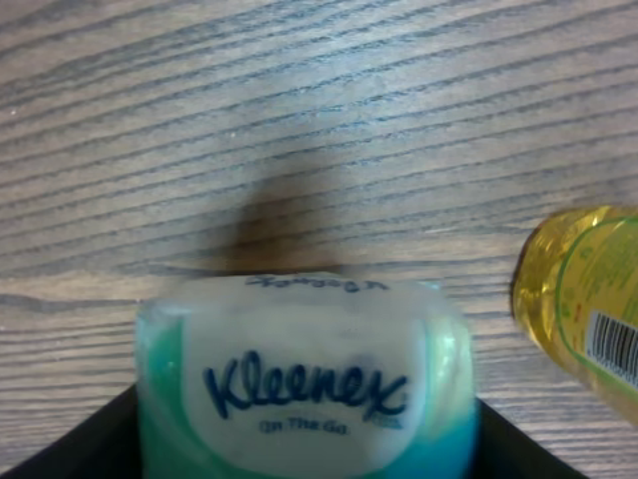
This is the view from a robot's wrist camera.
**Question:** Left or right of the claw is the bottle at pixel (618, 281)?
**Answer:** right

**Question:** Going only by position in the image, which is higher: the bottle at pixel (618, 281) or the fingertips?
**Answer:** the bottle at pixel (618, 281)

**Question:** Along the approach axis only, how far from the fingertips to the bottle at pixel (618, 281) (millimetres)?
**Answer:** about 35 millimetres

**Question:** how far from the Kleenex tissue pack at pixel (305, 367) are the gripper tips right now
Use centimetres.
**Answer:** about 3.1 centimetres

